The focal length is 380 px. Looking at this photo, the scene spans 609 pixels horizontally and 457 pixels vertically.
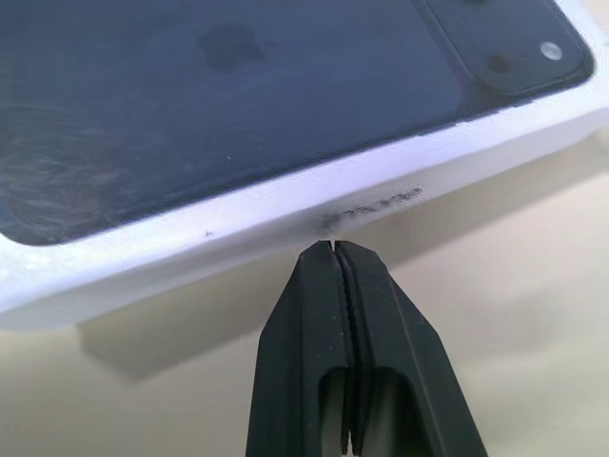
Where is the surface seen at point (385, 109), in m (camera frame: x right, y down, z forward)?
(0.022, -0.030, 0.095)

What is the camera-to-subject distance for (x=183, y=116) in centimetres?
8.7

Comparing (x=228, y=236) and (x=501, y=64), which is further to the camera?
(x=501, y=64)

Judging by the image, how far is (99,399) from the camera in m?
0.10

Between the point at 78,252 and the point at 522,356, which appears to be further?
the point at 522,356

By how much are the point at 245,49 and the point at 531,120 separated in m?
0.08

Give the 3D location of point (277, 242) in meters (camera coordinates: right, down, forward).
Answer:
(-0.005, 0.004, 0.090)

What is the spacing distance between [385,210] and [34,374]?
0.331ft

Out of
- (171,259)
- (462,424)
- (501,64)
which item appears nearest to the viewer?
(462,424)

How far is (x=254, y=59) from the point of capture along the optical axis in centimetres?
9.4

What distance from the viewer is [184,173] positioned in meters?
0.08

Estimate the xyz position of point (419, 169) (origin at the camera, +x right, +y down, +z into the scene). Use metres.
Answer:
(0.028, -0.014, 0.089)

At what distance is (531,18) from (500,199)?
56 millimetres

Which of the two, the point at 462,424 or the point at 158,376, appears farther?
the point at 158,376

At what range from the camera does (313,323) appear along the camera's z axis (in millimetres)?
65

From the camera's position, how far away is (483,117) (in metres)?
0.10

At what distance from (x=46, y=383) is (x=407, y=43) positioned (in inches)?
5.20

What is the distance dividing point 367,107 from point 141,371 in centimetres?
9.0

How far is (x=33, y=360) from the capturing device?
9.6cm

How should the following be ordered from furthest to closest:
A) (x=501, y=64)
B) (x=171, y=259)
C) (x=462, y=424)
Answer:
(x=501, y=64) > (x=171, y=259) > (x=462, y=424)

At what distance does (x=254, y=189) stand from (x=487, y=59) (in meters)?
0.08

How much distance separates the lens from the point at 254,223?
3.11 inches

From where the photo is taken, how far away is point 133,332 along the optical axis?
0.10m
